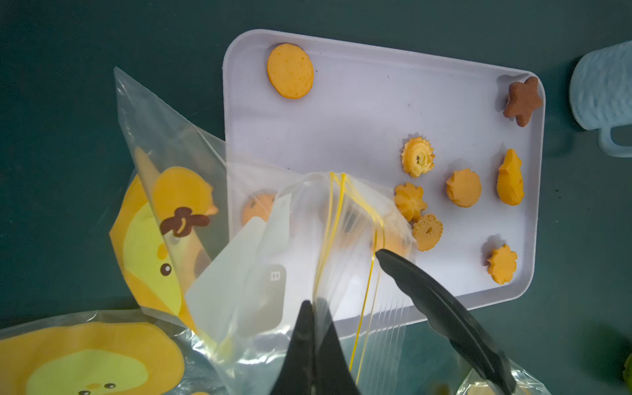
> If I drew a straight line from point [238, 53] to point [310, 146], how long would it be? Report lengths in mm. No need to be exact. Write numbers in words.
Ninety-four millimetres.
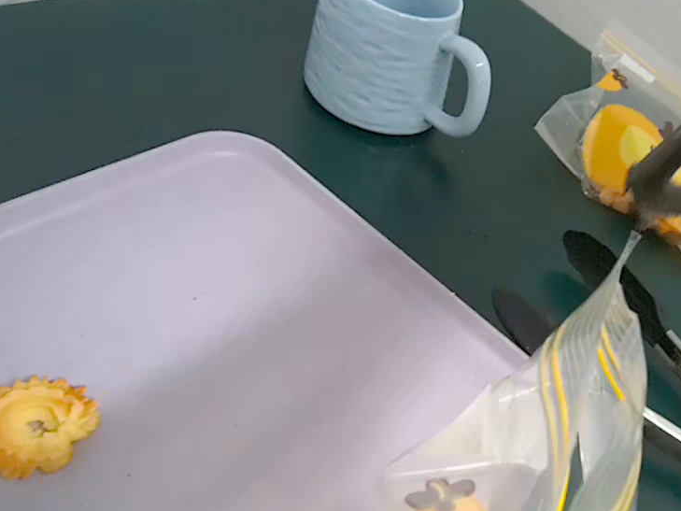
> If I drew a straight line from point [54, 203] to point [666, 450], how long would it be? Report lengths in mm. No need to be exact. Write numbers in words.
Three hundred thirty-eight millimetres.
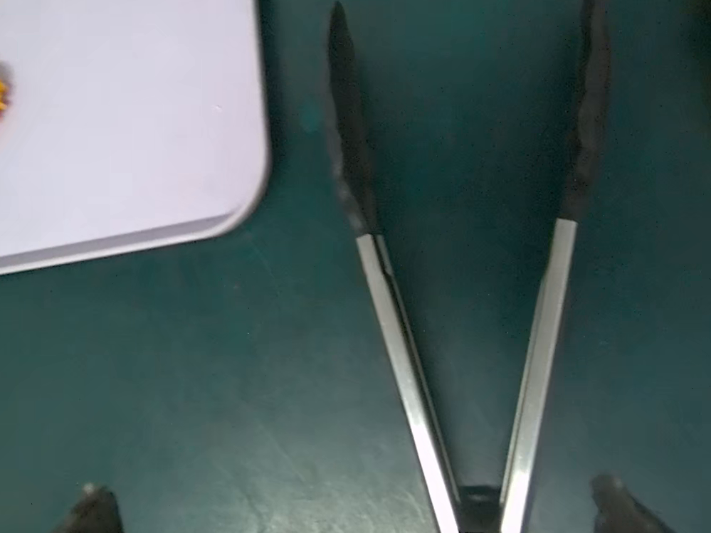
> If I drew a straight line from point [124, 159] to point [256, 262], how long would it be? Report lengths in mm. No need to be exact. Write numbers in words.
Ninety-three millimetres.
